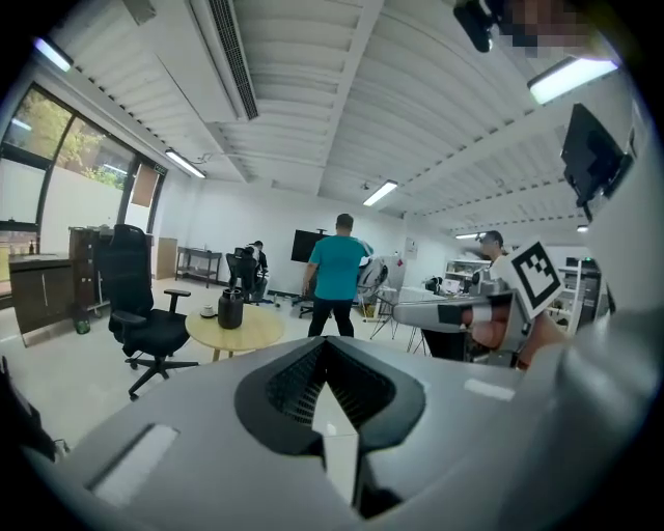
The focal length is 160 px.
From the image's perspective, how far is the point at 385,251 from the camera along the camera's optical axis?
13.990 ft

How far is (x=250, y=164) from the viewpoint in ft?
9.65

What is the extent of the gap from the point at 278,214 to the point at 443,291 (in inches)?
199.26

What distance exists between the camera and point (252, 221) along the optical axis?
3.64 m

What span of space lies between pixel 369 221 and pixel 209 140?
4100 millimetres

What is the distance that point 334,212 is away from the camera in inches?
156.97

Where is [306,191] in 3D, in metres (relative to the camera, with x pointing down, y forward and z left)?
(-1.895, 3.871, 0.584)

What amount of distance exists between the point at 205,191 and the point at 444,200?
596.6 cm

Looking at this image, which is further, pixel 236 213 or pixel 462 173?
pixel 236 213

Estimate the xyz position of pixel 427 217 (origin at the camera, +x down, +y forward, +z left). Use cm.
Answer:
(-139.5, 416.2, -297.4)

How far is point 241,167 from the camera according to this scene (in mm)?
2960

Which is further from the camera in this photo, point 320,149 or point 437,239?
point 437,239

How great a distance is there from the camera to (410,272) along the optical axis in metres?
4.23

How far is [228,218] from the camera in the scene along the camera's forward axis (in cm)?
351.9

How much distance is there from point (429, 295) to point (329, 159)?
2656 millimetres

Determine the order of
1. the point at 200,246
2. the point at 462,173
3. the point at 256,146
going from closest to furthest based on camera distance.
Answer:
the point at 462,173 → the point at 256,146 → the point at 200,246

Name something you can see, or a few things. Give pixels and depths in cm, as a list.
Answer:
- teapot (230, 308): 69.4 cm

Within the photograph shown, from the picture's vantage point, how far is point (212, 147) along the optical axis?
2219mm
